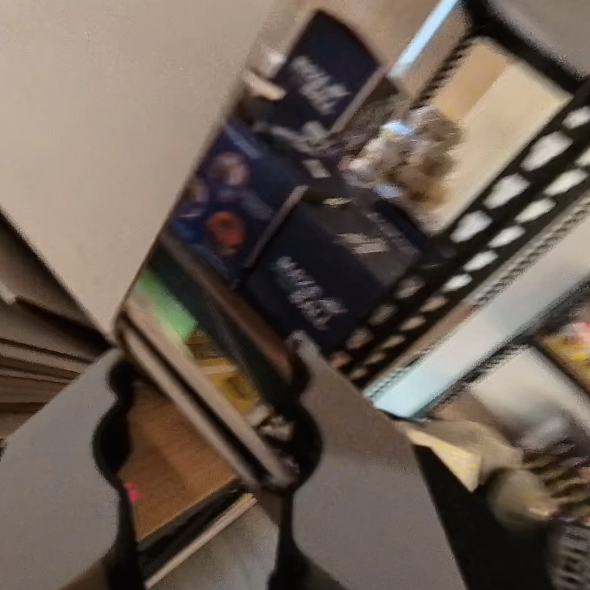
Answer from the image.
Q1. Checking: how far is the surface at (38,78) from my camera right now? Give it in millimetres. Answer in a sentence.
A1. Along the camera's viewing axis, the surface at (38,78) is 81 millimetres out.

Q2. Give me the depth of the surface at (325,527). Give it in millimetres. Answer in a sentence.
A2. From where the picture was taken, the surface at (325,527) is about 71 millimetres away.

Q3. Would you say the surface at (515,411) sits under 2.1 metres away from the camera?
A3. no

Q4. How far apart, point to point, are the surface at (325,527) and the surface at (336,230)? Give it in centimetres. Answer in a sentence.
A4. The 3D distance between the surface at (325,527) and the surface at (336,230) comes to 62.1 centimetres.

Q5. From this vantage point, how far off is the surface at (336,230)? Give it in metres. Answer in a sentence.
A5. Measured from the camera, the surface at (336,230) is 0.679 metres away.

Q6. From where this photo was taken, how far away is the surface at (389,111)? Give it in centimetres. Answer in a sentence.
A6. The depth of the surface at (389,111) is 100.1 centimetres.

